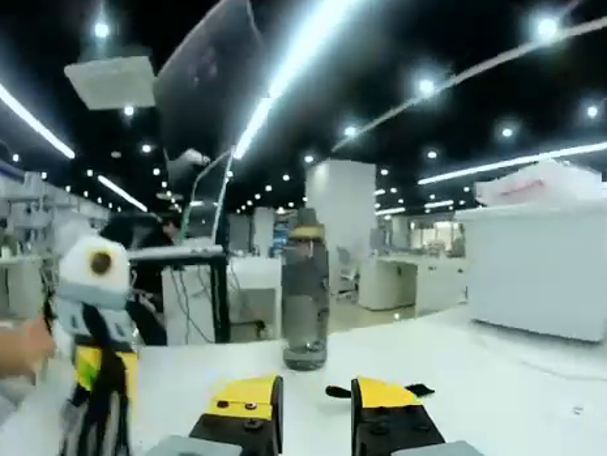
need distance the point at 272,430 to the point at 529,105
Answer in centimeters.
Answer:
I get 440.2 cm.
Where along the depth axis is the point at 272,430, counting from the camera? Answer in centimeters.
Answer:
Depth: 6.3 cm.
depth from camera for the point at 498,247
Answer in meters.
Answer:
It's roughly 0.500 m from the lens.
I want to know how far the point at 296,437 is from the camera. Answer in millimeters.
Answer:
I'd estimate 214 mm.
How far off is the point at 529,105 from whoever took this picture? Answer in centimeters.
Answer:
About 258.7 cm from the camera.
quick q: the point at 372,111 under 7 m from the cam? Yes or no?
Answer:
Yes.
